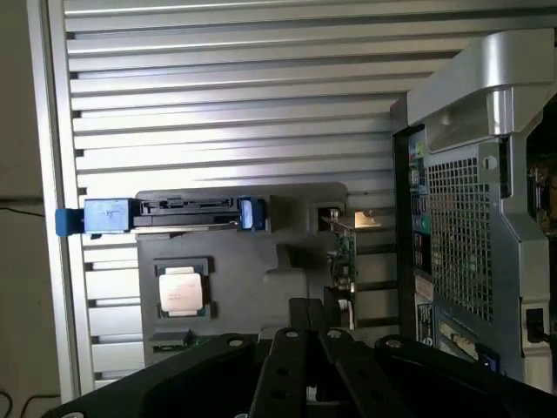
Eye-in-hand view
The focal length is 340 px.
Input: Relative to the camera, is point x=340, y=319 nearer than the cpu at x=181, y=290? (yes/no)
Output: yes
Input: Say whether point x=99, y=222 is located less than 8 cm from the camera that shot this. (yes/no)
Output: no
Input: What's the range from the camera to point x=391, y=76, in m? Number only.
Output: 0.353
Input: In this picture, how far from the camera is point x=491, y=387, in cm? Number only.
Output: 8.3
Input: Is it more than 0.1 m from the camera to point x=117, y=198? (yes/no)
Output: yes
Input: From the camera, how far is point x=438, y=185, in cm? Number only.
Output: 28.4
